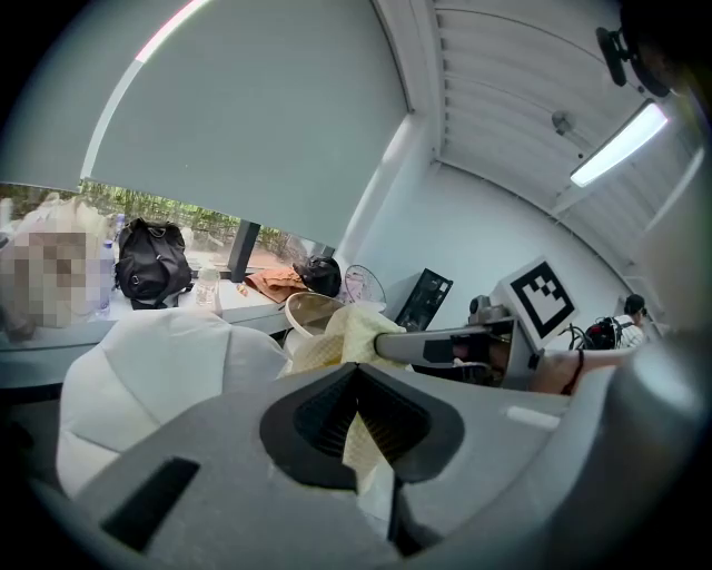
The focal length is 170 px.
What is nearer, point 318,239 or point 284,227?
point 284,227

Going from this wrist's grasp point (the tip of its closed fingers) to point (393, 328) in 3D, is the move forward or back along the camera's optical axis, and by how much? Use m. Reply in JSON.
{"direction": "forward", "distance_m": 0.080}

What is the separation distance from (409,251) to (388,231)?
54.6 centimetres

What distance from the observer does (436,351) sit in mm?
134

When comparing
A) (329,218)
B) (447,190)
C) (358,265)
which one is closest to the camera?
(329,218)

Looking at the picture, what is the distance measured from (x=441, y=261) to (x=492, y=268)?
2.523ft

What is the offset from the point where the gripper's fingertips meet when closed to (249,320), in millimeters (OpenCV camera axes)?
(-610, 175, 745)

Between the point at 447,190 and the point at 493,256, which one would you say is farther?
the point at 447,190

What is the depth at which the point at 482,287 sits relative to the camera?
6.822 ft

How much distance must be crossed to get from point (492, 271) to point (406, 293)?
1.314 m

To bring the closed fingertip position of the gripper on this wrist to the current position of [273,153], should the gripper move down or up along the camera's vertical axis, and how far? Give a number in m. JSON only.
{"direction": "up", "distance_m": 0.698}

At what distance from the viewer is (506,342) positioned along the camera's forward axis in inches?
4.38

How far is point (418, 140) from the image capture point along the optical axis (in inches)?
57.56

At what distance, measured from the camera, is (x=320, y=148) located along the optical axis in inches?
35.14

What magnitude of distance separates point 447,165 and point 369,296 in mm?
2450

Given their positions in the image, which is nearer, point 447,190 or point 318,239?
point 318,239

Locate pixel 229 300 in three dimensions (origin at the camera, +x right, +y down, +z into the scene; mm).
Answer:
(-661, 105, 763)

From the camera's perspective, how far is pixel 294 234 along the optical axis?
1110 millimetres

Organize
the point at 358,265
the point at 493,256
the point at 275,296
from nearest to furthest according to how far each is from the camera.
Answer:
the point at 275,296 < the point at 358,265 < the point at 493,256

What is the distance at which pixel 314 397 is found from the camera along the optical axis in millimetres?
66

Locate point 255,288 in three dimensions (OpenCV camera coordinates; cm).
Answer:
(-63.7, 5.6, 97.9)

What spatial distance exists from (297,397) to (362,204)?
1743mm

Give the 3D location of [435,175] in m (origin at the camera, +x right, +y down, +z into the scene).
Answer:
(1.266, -1.657, 2.260)

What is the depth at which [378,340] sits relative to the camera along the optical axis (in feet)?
0.568

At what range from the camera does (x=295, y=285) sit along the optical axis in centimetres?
113.1

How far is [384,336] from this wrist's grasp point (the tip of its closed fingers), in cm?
6.5

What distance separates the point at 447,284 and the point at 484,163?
6.695 ft
